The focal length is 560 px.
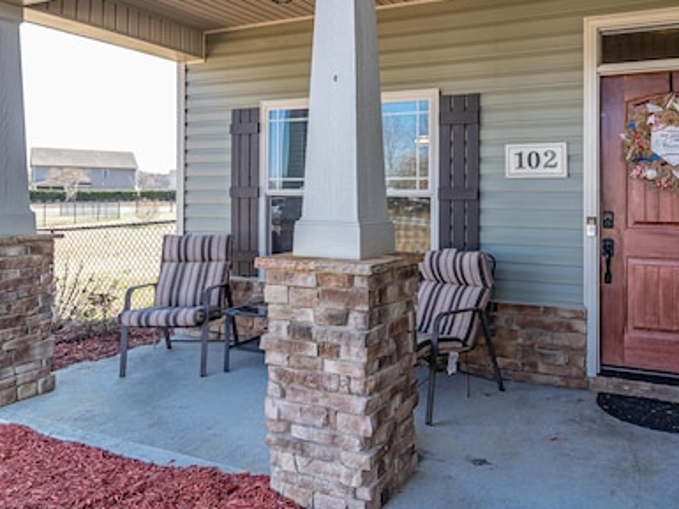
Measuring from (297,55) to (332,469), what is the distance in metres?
3.46

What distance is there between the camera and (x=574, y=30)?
11.3 ft

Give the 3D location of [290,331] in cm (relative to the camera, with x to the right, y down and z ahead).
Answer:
(-19, 31, 234)

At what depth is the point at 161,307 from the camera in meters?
4.65

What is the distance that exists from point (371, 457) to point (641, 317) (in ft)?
7.14

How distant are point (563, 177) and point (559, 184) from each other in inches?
2.0

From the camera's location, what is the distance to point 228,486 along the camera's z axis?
8.24 feet

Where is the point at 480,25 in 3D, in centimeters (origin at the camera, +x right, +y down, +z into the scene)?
(99, -161, 377)

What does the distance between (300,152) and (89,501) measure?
2.93 m

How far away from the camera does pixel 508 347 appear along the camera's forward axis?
3.76 m

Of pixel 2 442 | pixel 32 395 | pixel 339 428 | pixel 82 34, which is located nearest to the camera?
pixel 339 428

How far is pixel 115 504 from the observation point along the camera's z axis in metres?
2.49

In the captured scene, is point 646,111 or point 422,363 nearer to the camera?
point 646,111

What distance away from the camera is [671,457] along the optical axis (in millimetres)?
2513

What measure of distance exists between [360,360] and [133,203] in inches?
733

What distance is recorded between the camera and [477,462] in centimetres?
259

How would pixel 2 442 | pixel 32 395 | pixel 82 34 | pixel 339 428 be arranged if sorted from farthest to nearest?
1. pixel 82 34
2. pixel 32 395
3. pixel 2 442
4. pixel 339 428

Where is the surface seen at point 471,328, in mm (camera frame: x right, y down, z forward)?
(838, 463, 3474)

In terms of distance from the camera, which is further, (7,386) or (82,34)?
(82,34)

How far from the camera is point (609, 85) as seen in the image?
3.37m

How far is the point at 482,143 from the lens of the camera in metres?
3.82

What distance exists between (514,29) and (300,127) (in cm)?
189

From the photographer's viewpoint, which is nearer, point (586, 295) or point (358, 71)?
point (358, 71)
